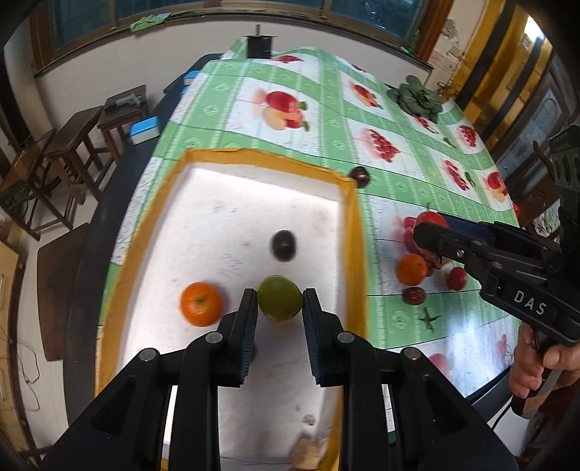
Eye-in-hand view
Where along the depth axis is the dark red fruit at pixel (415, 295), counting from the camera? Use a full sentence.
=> The distance from the camera to the dark red fruit at pixel (415, 295) is 20.2 cm.
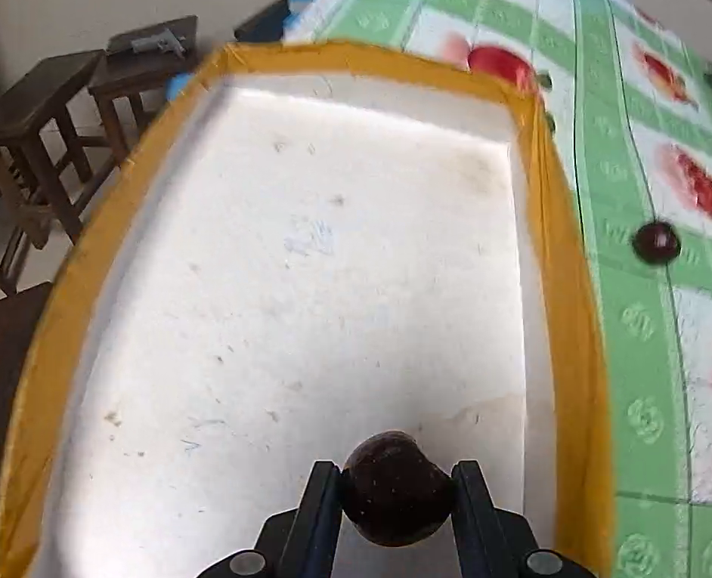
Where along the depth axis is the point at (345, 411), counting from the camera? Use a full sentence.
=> The distance from the camera to the point at (345, 411) is 17.9 cm.
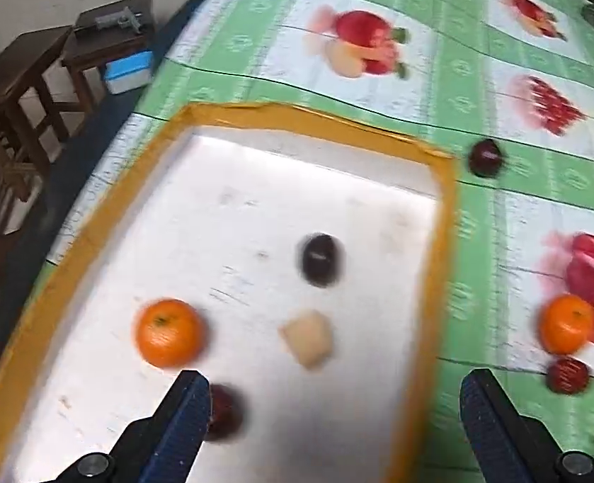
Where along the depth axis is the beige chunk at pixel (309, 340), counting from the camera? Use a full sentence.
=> The distance from the camera to the beige chunk at pixel (309, 340) is 20.7 cm.
